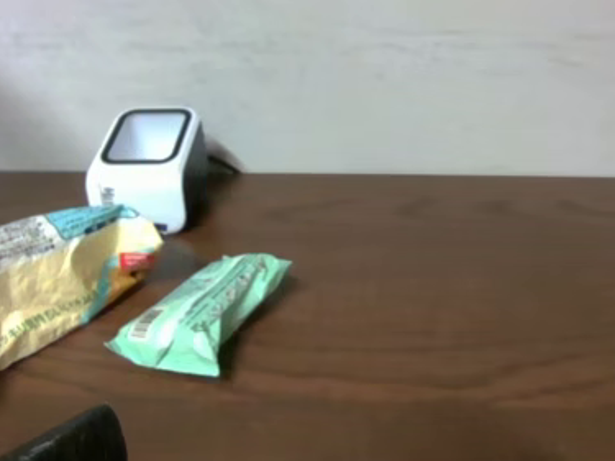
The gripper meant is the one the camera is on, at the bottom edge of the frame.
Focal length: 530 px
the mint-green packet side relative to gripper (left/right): left
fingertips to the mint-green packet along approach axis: 20.4 centimetres
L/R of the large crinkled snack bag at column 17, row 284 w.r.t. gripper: left
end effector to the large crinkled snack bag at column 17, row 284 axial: 23.2 centimetres
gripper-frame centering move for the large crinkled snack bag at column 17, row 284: 24.1 centimetres to the left and 8.8 centimetres down
